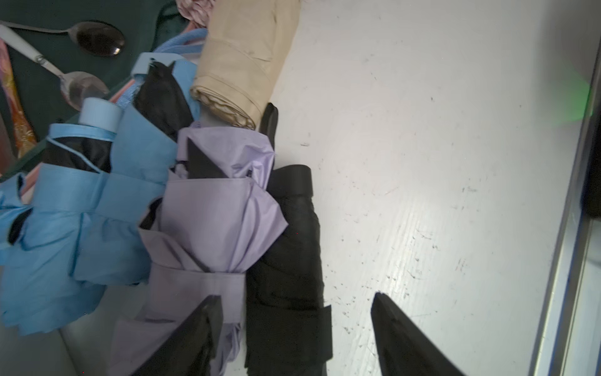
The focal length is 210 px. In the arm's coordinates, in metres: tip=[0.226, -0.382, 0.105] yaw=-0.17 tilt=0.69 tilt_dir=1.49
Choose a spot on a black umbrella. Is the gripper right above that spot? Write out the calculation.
Black umbrella: at (286, 260)
Where the gripper would land: (302, 281)
Error right in the image ≈ -0.010 m
Error up in the image ≈ 0.011 m
Image right, in the arm's axes = (cos(yaw), sin(yaw)) = (cos(-0.17), sin(-0.17)) = (0.986, -0.169)
Image up, in the arm's axes = (-sin(yaw), cos(yaw)) = (0.169, 0.986)
Move = error right * image right + error up * image up = -0.010 * (0.986, -0.169) + 0.011 * (0.169, 0.986) = (-0.008, 0.013) m
Goal = tip + move = (0.226, -0.382) + (-0.008, 0.013) = (0.218, -0.369) m
Length of the move = sqrt((-0.008)^2 + 0.013^2) = 0.015 m
Lined up (within 0.02 m)? 0.015 < 0.02, so yes
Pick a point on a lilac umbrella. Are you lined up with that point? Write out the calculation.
Lilac umbrella: at (214, 208)
Where the gripper would land: (302, 281)
Error right in the image ≈ -0.056 m
Error up in the image ≈ 0.044 m
Image right, in the arm's axes = (cos(yaw), sin(yaw)) = (cos(-0.17), sin(-0.17)) = (0.986, -0.169)
Image up, in the arm's axes = (-sin(yaw), cos(yaw)) = (0.169, 0.986)
Move = error right * image right + error up * image up = -0.056 * (0.986, -0.169) + 0.044 * (0.169, 0.986) = (-0.048, 0.053) m
Goal = tip + move = (0.226, -0.382) + (-0.048, 0.053) = (0.178, -0.329) m
Length of the move = sqrt((-0.048)^2 + 0.053^2) = 0.072 m
Lined up (within 0.02 m)? 0.072 >= 0.02, so no
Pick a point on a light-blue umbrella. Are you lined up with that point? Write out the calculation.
Light-blue umbrella: at (64, 227)
Where the gripper would land: (302, 281)
Error right in the image ≈ -0.175 m
Error up in the image ≈ 0.032 m
Image right, in the arm's axes = (cos(yaw), sin(yaw)) = (cos(-0.17), sin(-0.17)) = (0.986, -0.169)
Image up, in the arm's axes = (-sin(yaw), cos(yaw)) = (0.169, 0.986)
Move = error right * image right + error up * image up = -0.175 * (0.986, -0.169) + 0.032 * (0.169, 0.986) = (-0.167, 0.061) m
Goal = tip + move = (0.226, -0.382) + (-0.167, 0.061) = (0.059, -0.321) m
Length of the move = sqrt((-0.167)^2 + 0.061^2) = 0.178 m
Lined up (within 0.02 m)? 0.178 >= 0.02, so no
